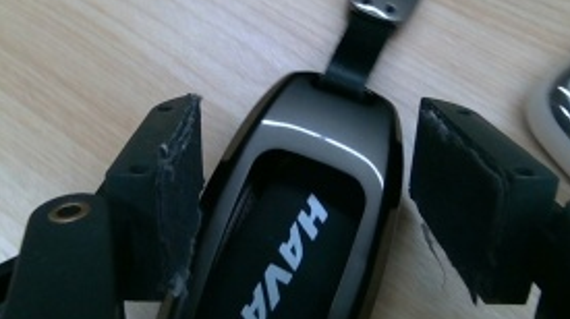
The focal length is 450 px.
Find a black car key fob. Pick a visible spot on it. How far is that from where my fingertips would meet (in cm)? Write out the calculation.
Where the fingertips would meet: at (306, 142), depth ~ 11.2 cm
Black car key fob: at (299, 197), depth ~ 8.4 cm
Forward = object depth - fingertip depth = 8.4 - 11.2 = -2.8 cm
Right of the fingertips ~ -0.3 cm
Down from the fingertips ~ 0.9 cm
Total distance = sqrt(forward**2 + right**2 + down**2) = sqrt((-2.8)**2 + (-0.3)**2 + 0.9**2) = 3.0 cm
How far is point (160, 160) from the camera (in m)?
0.071
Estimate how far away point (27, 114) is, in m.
0.121
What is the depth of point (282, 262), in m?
0.080
